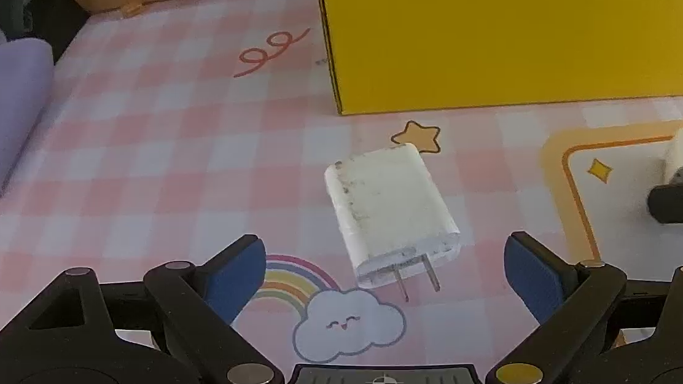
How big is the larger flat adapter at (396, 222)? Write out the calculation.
True size: about 5.5 cm
Opposite edges: (373, 151), (414, 275)
Apparent size = sqrt((414 - 373)^2 + (275 - 151)^2) = 131 px
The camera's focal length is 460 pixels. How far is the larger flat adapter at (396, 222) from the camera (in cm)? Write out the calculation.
Depth = focal length * true size / apparent size = 460 * 5.5 / 131 = 19.3 cm
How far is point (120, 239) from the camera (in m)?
0.199
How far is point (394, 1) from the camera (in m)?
0.198
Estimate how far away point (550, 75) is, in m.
0.233
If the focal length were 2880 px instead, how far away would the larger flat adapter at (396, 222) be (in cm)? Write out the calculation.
Depth = focal length * true size / apparent size = 2880 * 5.5 / 131 = 120.9 cm
